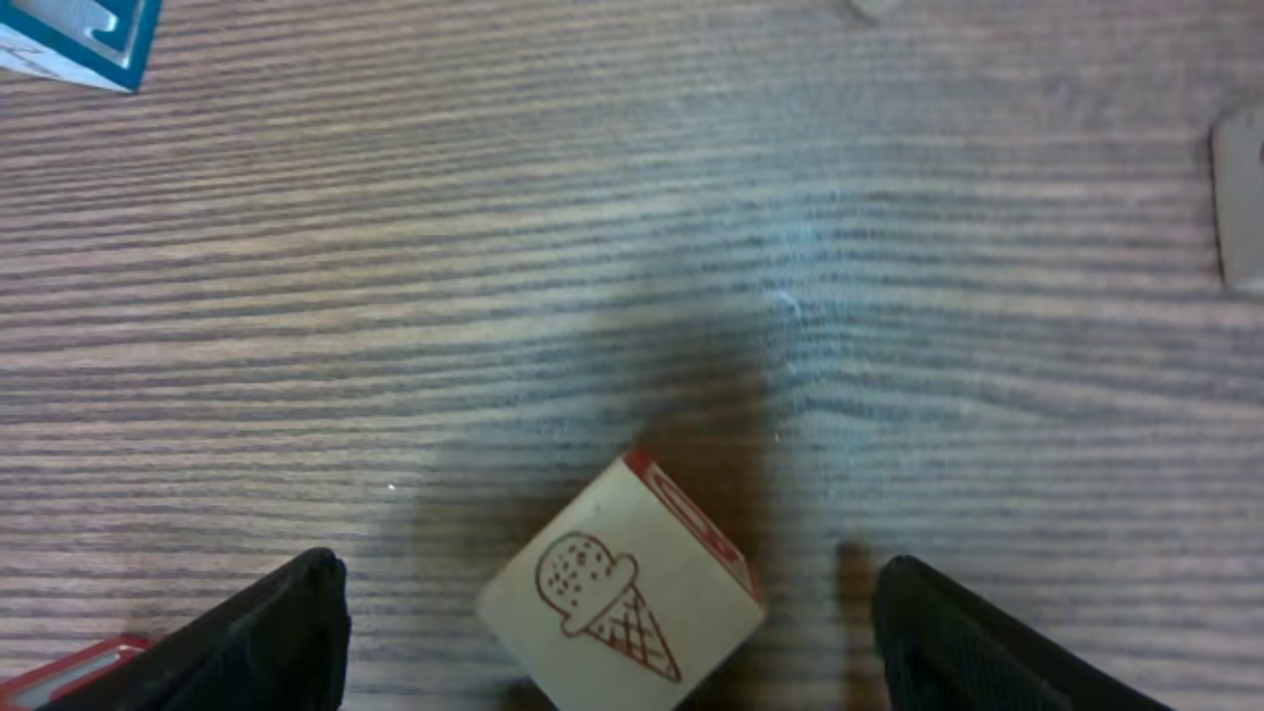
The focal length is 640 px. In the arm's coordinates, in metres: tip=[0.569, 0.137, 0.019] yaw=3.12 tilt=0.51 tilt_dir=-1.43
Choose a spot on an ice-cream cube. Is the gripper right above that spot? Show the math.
Ice-cream cube: pixel (623, 591)
Where the gripper would land: (625, 588)
Gap right in the picture ≈ 0.000 m
Gap up in the picture ≈ 0.002 m
Picture right, in the arm's axes = (cos(yaw), sin(yaw)) = (cos(3.12), sin(3.12)) = (-1.000, 0.022)
Picture up, in the arm's axes = (-sin(yaw), cos(yaw)) = (-0.022, -1.000)
Move = gap right × picture right + gap up × picture up = 0.000 × (-1.000, 0.022) + 0.002 × (-0.022, -1.000) = (0.000, -0.002) m
New position = tip + move = (0.569, 0.137) + (0.000, -0.002) = (0.569, 0.135) m
Distance to move = √(0.000² + (-0.002)²) = 0.002 m
Lined up (within 0.02 m)? 0.002 < 0.02, so yes
